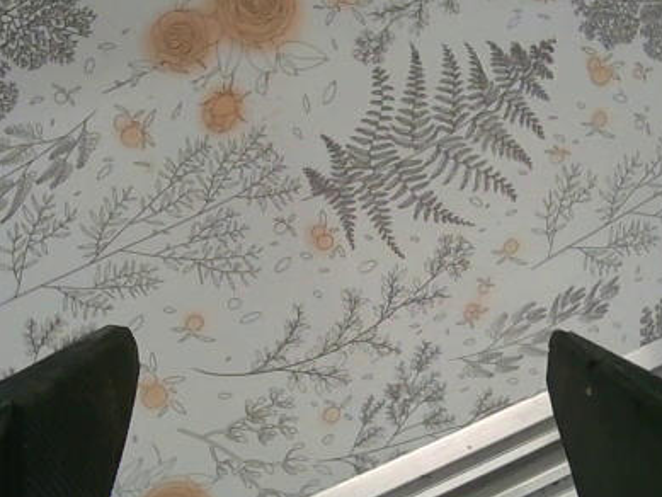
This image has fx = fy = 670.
The tabletop @ (392, 189) lies at a distance from point (65, 176) of about 16.4cm.
Point (521, 169) is at a depth of 37.1cm.
From the viewpoint of this photo, the tabletop @ (392, 189) is 35.6cm away.
Straight-line distance, point (523, 269) to point (521, 169): 5.7cm.
Point (113, 429) and point (262, 472) sit about 24.1cm from each other.
A string stretched from point (506, 395) to point (171, 102) would measure 24.4cm.
Comparing point (113, 429) with point (262, 472), the object at greater depth is point (262, 472).
